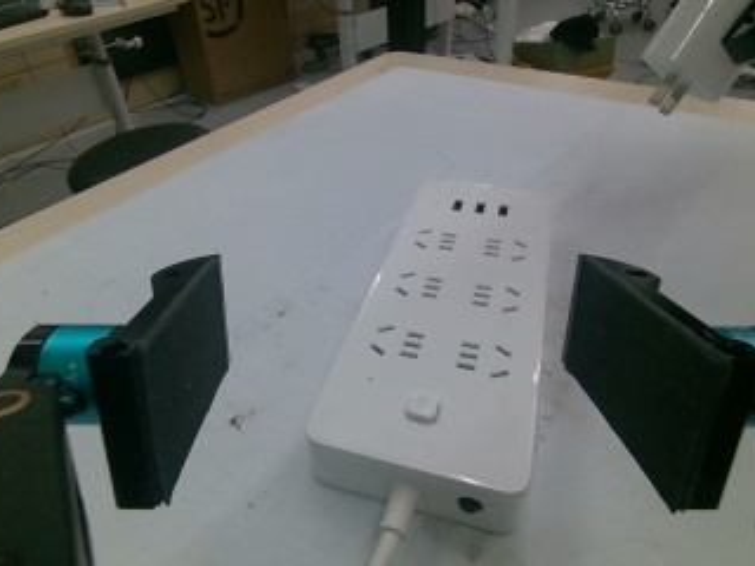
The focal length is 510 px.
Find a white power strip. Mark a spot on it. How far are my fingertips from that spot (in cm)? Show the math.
Where the fingertips would meet: at (395, 316), depth ≈ 11.4 cm
White power strip: at (423, 418), depth ≈ 20.0 cm
Ahead = object depth − fingertip depth = 20.0 − 11.4 = 8.6 cm
Right of the fingertips ≈ 1.8 cm
Down from the fingertips ≈ 4.5 cm
Straight-line distance = √(ahead² + right² + down²) = √(8.6² + 1.8² + 4.5²) = 9.9 cm
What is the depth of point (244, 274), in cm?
33.2
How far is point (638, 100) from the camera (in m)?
0.518
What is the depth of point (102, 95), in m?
1.731
